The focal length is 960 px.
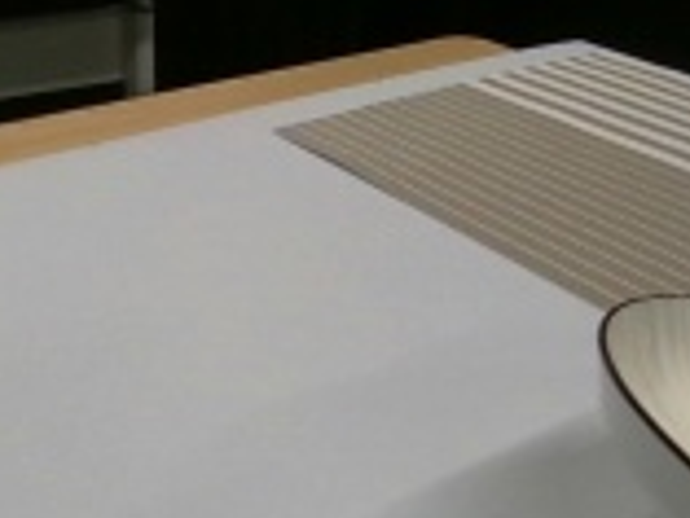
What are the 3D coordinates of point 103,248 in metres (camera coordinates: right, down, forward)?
(-0.102, -0.005, 0.395)

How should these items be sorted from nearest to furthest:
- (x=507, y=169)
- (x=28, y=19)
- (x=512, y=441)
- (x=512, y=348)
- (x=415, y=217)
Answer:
1. (x=512, y=441)
2. (x=512, y=348)
3. (x=415, y=217)
4. (x=507, y=169)
5. (x=28, y=19)

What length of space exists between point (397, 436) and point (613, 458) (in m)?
0.067

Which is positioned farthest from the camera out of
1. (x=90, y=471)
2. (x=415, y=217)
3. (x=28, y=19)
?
(x=28, y=19)

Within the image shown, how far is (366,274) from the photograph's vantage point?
0.396 m

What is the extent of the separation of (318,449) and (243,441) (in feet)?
0.077

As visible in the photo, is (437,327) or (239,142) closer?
(437,327)

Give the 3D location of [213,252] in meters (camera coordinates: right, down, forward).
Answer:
(-0.056, -0.003, 0.399)

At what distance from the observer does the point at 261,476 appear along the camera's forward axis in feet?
0.923

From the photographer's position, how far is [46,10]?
1778mm

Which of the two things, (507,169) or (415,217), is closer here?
(415,217)

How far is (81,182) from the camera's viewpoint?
44.7 centimetres

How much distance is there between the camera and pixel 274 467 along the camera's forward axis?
0.938 feet

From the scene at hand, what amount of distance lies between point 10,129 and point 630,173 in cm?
32.8

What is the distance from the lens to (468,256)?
1.368ft

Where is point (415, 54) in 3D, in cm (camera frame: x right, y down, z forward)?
(4.9, -14.9, 72.0)

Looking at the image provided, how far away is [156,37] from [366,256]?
169.0 cm

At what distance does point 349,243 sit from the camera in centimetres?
41.7

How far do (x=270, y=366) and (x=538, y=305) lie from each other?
0.117m

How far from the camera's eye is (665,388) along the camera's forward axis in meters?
0.276

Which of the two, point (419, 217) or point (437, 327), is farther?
point (419, 217)

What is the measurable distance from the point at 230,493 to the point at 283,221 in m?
0.177

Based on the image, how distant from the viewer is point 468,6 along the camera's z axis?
59.17 inches
